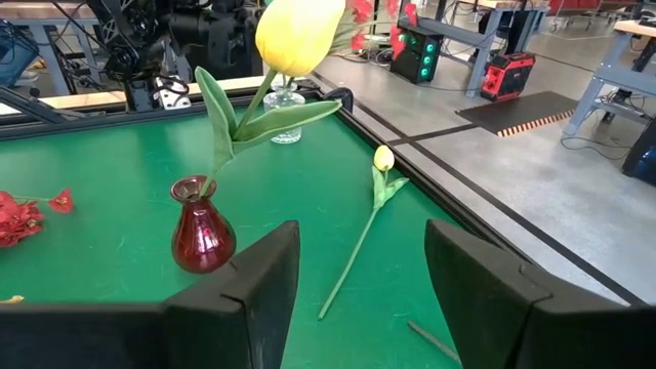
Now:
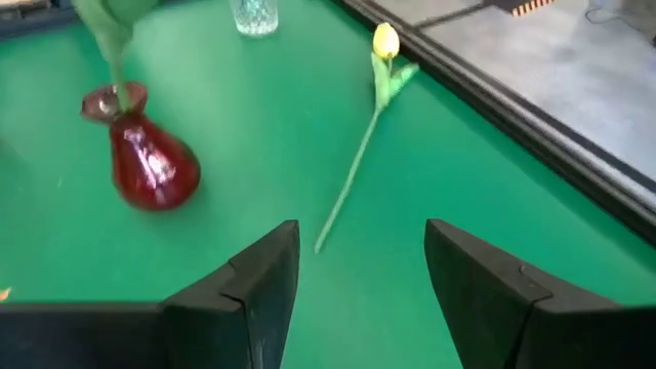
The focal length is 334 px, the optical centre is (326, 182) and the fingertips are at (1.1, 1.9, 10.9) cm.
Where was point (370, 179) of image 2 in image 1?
[366, 264]
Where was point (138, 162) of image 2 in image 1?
[196, 233]
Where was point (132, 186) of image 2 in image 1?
[185, 251]
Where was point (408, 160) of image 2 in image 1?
[397, 251]
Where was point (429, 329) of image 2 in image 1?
out of view
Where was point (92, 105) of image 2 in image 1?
[176, 188]
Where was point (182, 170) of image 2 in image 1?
[224, 243]
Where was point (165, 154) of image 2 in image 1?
[215, 229]
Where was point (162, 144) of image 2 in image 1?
[215, 221]
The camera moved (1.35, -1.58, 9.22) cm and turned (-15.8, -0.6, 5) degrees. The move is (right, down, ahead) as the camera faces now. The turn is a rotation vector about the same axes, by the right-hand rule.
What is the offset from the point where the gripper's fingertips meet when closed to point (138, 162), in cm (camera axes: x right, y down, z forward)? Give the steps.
Same point in image 1: (196, 233)
Lens distortion: small
With the camera's turn undone = (196, 233) rotated by (15.8, 0.6, -5) degrees = (202, 151)
Shift in x = 202 - 138 = 64 px
Pixels from centre = 202 - 326 = -124 px
Depth = (focal length * move right - pixels from centre * move ahead) / shift = (334 * 1.35 - (-124) * 9.22) / 64 = (450.9 - (-1143.28)) / 64 = 1594.18 / 64 = 24.9 cm
Right of the camera = (x - centre x) * depth / focal length = (138 - 326) * 24.9 / 334 = -14.0 cm
Down from the camera = (y - centre y) * depth / focal length = (162 - 182) * 24.9 / 334 = -1.5 cm
From the fingertips = (right, down, depth) - fingertips = (-14.0, -1.5, 24.9) - (1.1, 1.9, 10.9) = (-15.1, -3.4, 14.0) cm
Between the fingers? no
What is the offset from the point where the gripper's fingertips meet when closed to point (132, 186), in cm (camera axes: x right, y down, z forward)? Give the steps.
Same point in image 1: (185, 251)
Lens distortion: small
With the camera's turn undone = (185, 251) rotated by (15.8, 0.6, -5) degrees = (195, 169)
Shift in x = 195 - 132 = 63 px
Pixels from centre = 195 - 326 = -131 px
Depth = (focal length * move right - pixels from centre * move ahead) / shift = (334 * 1.35 - (-131) * 9.22) / 63 = (450.9 - (-1207.82)) / 63 = 1658.72 / 63 = 26.3 cm
Right of the camera = (x - centre x) * depth / focal length = (132 - 326) * 26.3 / 334 = -15.3 cm
Down from the camera = (y - centre y) * depth / focal length = (186 - 182) * 26.3 / 334 = 0.3 cm
From the fingertips = (right, down, depth) - fingertips = (-15.3, 0.3, 26.3) - (1.1, 1.9, 10.9) = (-16.4, -1.6, 15.4) cm
Between the fingers? no
